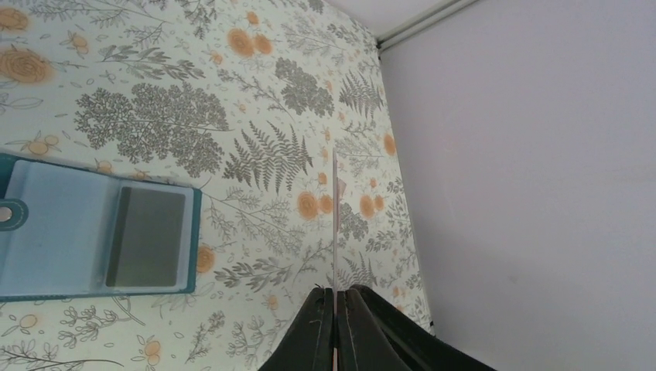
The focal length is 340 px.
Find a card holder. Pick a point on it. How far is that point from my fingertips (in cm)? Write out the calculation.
Where the fingertips would meet: at (335, 305), depth ~ 9.5 cm
Card holder: at (99, 232), depth ~ 27.1 cm
Ahead = object depth - fingertip depth = 27.1 - 9.5 = 17.6 cm
Right of the fingertips ~ -19.0 cm
Down from the fingertips ~ 0.5 cm
Total distance = sqrt(ahead**2 + right**2 + down**2) = sqrt(17.6**2 + (-19.0)**2 + 0.5**2) = 25.9 cm
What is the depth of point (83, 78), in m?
0.297
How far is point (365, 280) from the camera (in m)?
0.543
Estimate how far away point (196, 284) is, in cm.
33.5
